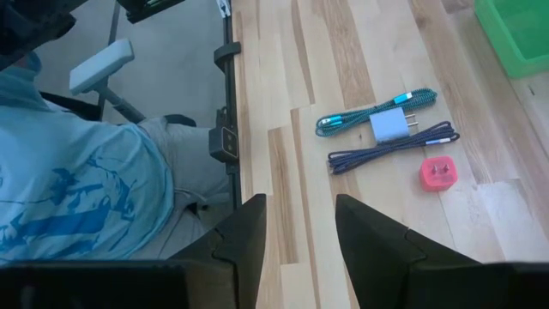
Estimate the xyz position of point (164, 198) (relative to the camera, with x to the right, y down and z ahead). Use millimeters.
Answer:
(-212, 81, 530)

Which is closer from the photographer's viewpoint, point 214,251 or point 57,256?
point 214,251

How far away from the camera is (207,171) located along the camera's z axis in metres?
0.580

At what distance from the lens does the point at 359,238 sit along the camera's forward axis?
83mm

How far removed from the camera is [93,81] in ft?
2.626

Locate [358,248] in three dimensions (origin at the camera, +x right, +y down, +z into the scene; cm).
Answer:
(2.5, 2.8, 8.4)

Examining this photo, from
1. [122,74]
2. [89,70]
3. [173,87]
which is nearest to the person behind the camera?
[89,70]

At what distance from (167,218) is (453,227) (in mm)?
463

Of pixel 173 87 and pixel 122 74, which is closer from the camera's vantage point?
pixel 173 87

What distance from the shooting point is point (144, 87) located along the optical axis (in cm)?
187.2

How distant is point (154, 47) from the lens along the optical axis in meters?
1.983

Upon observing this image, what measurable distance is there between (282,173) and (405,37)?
0.289 meters

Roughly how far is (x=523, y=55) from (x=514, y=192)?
0.187 meters

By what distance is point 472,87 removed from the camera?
375mm

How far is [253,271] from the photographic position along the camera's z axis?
76 mm

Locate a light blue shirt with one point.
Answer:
(77, 189)

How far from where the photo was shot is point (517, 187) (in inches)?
12.72

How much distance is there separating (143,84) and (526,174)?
203.2 centimetres
